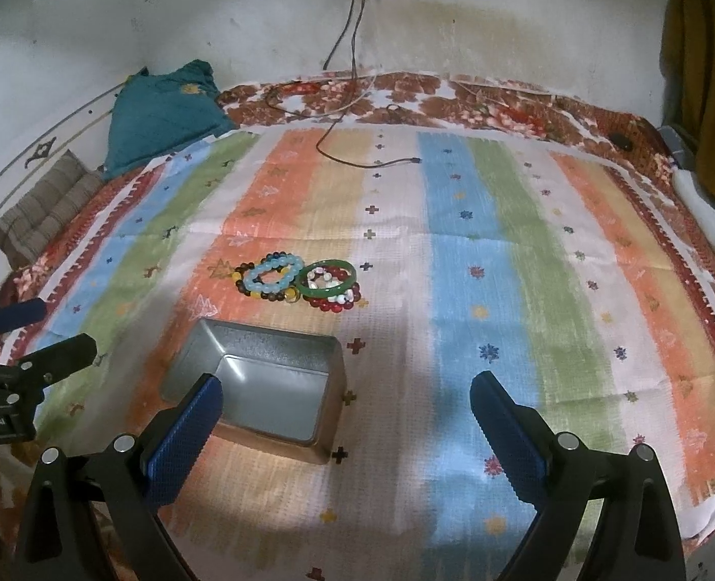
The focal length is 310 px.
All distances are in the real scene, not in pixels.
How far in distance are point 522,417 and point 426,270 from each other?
0.998ft

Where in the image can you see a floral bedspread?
[505,108]

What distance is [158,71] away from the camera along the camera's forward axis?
83.6 centimetres

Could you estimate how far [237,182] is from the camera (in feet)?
1.780

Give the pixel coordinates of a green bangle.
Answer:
(327, 280)

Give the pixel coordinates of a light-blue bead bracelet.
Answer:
(272,276)

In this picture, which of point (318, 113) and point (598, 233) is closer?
point (598, 233)

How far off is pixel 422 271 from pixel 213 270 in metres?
0.274

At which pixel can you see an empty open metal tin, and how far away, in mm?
[261,382], 283 mm

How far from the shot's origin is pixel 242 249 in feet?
1.373

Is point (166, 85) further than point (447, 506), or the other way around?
point (166, 85)

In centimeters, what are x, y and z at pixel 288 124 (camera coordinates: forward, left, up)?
(72.2, 17.8, 43.3)

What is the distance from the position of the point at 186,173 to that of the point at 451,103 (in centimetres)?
72.2

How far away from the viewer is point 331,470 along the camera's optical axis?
23.0 cm

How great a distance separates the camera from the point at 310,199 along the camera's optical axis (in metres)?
0.489

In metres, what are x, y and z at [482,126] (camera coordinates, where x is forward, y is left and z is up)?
(0.695, -0.331, 0.430)

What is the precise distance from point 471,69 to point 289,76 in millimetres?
624

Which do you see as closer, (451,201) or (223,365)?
(223,365)

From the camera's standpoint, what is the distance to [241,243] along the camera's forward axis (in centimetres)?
42.7

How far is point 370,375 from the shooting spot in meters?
0.292

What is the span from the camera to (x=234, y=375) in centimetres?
28.8
